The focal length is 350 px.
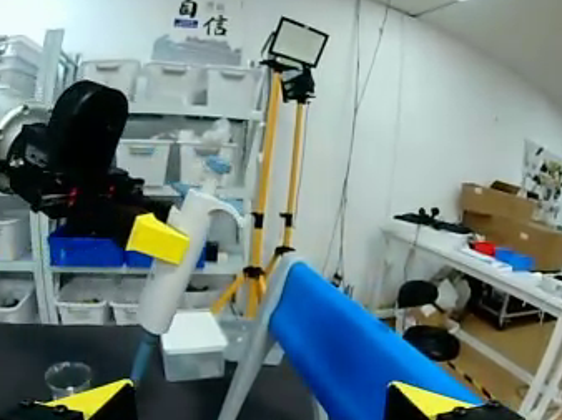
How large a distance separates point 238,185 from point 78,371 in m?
1.941

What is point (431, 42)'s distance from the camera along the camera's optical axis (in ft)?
9.096

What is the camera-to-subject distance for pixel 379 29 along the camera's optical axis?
8.469 feet

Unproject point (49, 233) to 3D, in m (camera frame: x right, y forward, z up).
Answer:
(-1.224, 1.568, -0.081)

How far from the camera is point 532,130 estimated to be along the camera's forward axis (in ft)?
11.267

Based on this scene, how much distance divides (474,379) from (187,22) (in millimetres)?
3010

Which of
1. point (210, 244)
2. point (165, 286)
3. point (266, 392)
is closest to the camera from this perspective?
point (165, 286)

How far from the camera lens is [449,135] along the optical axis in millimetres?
2963

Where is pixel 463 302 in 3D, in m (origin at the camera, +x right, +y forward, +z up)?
(1.586, 2.665, -0.746)

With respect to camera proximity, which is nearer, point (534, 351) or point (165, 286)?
point (165, 286)

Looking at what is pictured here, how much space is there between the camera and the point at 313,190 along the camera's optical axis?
255.9cm

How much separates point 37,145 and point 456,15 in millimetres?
3234

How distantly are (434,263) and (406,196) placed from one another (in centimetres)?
69.1

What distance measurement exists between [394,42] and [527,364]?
2774mm

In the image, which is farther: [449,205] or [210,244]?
[449,205]

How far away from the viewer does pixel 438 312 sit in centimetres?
205.0

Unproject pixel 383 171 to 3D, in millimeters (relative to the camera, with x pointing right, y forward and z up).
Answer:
(825, 2764, 325)

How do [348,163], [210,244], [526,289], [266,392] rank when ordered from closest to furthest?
[266,392], [526,289], [210,244], [348,163]

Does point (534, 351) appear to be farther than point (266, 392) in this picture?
Yes

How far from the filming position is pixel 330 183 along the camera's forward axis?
259.2 cm

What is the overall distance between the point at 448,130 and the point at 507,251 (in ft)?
5.237

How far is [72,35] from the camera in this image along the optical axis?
185.1 centimetres

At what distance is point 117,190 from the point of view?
0.940ft
